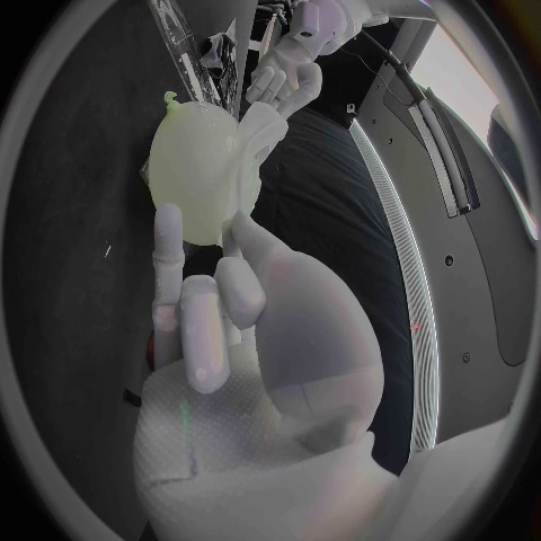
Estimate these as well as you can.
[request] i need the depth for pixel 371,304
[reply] About 0.91 metres.
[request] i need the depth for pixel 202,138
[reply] About 0.13 metres.
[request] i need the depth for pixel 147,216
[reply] About 0.19 metres.
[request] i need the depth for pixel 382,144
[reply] About 1.35 metres.
